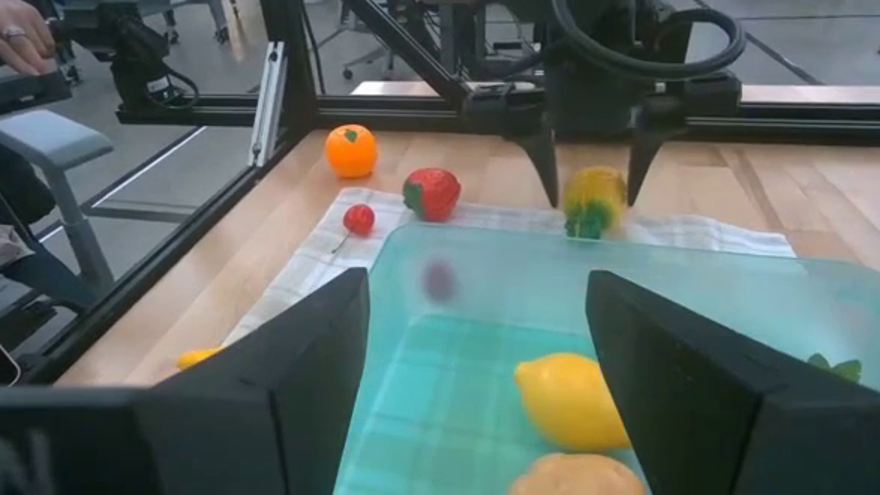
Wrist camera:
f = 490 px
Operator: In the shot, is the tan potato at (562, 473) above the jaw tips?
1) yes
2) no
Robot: 2) no
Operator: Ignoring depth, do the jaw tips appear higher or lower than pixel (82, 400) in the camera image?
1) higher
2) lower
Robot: 1) higher
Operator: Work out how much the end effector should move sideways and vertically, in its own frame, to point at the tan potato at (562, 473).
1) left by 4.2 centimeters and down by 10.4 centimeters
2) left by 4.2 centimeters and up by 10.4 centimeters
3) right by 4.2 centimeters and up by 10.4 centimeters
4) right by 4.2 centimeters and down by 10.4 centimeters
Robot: 4) right by 4.2 centimeters and down by 10.4 centimeters
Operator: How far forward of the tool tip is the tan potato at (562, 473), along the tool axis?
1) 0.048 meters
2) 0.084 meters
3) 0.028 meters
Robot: 1) 0.048 meters
